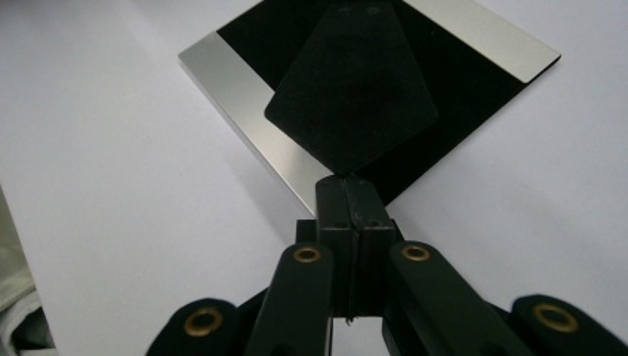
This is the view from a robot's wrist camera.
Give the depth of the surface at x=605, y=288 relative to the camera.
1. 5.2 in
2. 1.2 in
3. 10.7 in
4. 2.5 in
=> 1
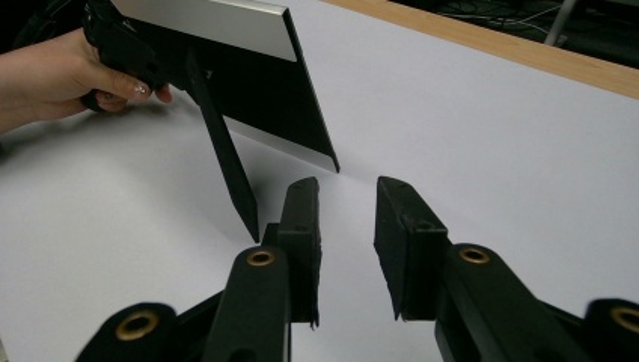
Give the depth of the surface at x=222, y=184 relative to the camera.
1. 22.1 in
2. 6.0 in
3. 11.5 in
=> 3
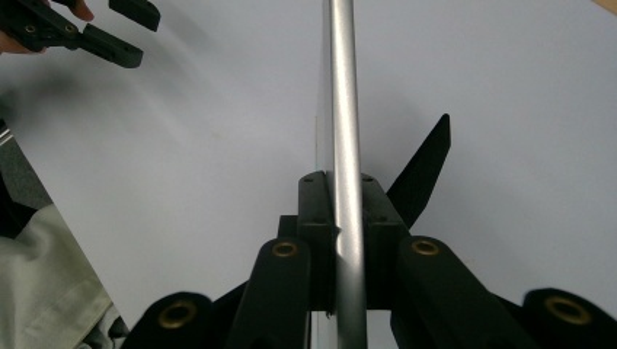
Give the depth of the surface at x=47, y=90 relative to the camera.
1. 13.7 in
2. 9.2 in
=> 1
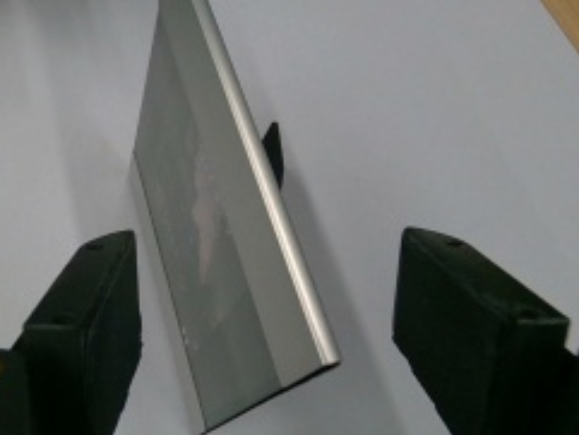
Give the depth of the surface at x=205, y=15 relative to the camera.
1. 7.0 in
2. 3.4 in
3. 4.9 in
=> 1
